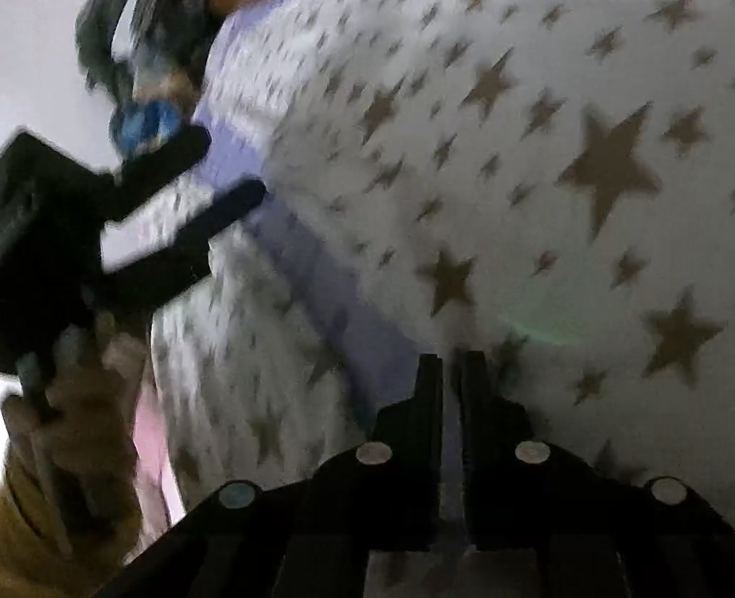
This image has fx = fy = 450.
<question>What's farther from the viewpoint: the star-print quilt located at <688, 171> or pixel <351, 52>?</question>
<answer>pixel <351, 52></answer>
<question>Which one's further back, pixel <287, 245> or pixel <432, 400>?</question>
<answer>pixel <287, 245></answer>
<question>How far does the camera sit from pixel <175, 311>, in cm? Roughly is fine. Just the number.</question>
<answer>36</answer>
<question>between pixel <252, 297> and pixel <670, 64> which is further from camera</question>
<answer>pixel <252, 297></answer>
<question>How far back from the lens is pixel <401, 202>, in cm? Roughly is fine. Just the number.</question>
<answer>16</answer>
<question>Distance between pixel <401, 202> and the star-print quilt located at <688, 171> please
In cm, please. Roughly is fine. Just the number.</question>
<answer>10</answer>
